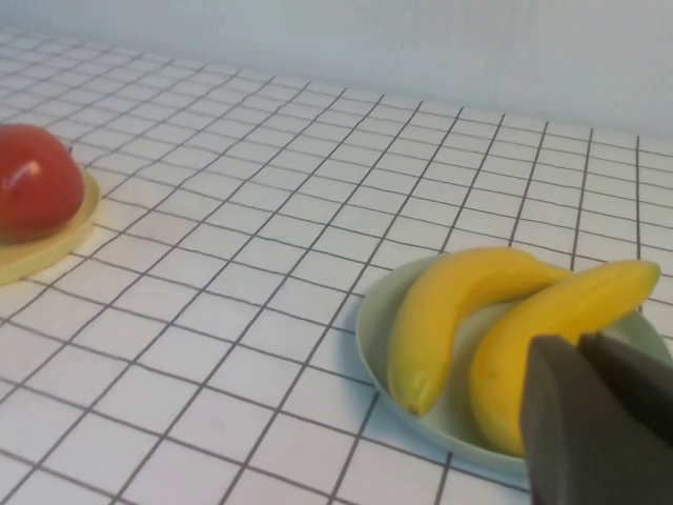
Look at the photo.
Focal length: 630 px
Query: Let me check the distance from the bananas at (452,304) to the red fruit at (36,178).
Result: Roughly 0.300 m.
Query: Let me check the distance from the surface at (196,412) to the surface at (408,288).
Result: Roughly 0.166 m.
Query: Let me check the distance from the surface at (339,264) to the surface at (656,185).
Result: Roughly 0.352 m.
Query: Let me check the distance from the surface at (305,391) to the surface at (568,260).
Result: Roughly 0.256 m.
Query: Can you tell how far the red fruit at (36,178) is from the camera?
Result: It's 0.448 m away.
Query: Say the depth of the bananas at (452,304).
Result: That's 0.379 m.
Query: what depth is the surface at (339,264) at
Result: 0.480 m from the camera.
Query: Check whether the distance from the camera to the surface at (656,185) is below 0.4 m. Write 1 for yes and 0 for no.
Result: 0
